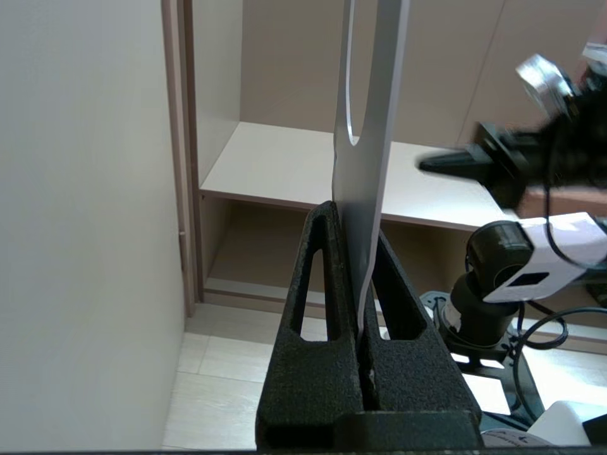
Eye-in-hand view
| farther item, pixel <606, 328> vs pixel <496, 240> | pixel <606, 328> |
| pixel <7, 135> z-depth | 33.2 cm |
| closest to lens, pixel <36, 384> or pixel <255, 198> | pixel <36, 384> |
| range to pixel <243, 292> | 124.8 cm |
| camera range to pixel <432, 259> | 149.0 cm |
